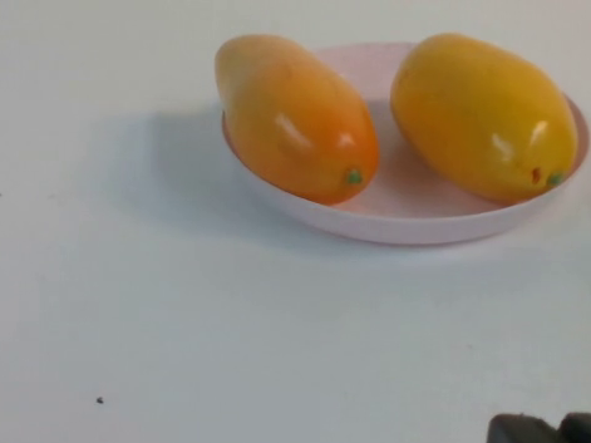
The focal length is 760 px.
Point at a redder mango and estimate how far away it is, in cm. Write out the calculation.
Position in the image: (298, 119)
Opposite edges: (252, 170), (331, 69)
Apparent size = sqrt((331 - 252)**2 + (170 - 69)**2) = 128 px
Physical size ~ 6.1 cm
Depth = focal length * physical size / apparent size = 760 * 6.1 / 128 = 36.2 cm
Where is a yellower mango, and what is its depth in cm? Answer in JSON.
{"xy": [483, 117], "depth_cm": 33.8}
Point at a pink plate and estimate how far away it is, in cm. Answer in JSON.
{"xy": [409, 208], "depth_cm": 36.7}
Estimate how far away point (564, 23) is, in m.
0.539
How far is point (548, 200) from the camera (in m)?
0.345
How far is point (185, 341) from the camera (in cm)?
30.5
